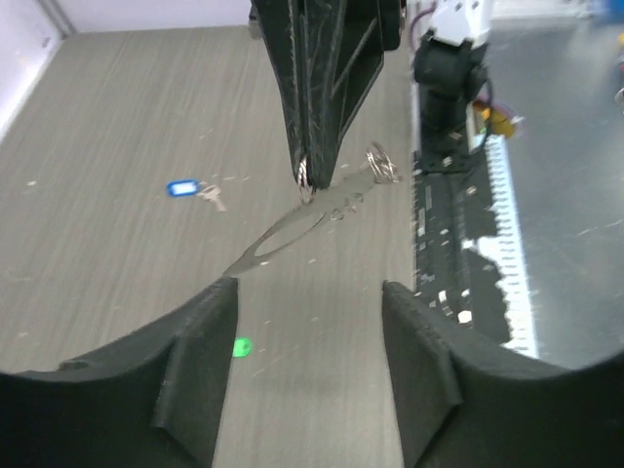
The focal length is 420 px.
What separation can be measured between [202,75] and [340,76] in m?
0.657

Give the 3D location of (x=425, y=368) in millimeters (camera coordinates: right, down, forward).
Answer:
(25, 29, 91)

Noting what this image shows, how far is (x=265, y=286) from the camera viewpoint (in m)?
0.529

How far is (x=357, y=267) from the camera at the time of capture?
1.730 ft

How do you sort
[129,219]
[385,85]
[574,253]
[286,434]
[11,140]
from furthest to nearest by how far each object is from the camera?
[11,140] > [385,85] > [129,219] > [574,253] > [286,434]

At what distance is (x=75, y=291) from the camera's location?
560 mm

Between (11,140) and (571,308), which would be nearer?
(571,308)

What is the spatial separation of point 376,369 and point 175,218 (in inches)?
13.62

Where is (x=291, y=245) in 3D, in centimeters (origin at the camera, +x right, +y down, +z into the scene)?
(-2.7, 1.5, 55.6)

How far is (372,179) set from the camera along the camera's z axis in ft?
1.910

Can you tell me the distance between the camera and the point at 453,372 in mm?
74

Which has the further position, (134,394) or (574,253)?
(574,253)

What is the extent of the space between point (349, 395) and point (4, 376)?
0.444 metres

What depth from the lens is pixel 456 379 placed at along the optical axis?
72 mm

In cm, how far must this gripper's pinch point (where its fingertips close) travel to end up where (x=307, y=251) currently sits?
39.9

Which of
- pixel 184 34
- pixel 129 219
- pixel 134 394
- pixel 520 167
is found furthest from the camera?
pixel 184 34

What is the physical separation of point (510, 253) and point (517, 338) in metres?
0.106

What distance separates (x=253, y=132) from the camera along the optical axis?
0.671 m

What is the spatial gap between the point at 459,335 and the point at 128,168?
0.668 meters

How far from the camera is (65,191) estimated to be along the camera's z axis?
25.78 inches

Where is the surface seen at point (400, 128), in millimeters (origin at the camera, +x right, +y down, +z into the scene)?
(134, -160, 637)

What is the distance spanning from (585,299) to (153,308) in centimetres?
51.4

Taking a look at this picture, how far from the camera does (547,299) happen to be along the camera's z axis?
1.558 feet

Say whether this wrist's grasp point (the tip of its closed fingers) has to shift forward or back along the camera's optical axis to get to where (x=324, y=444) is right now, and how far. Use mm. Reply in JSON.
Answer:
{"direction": "forward", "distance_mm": 281}

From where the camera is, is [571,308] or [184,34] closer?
[571,308]

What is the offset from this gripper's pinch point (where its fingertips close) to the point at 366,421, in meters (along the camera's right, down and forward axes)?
(0.058, 0.177, 0.287)

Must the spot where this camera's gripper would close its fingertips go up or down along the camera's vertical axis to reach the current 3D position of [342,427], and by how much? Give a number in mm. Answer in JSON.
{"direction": "down", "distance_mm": 183}
